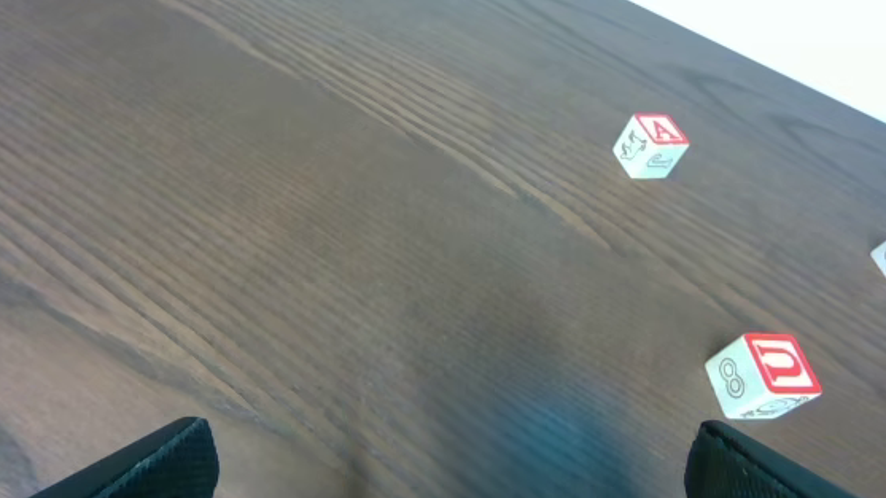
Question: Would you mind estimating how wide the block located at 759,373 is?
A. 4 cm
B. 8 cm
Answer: A

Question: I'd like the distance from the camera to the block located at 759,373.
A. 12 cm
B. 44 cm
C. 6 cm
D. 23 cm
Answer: D

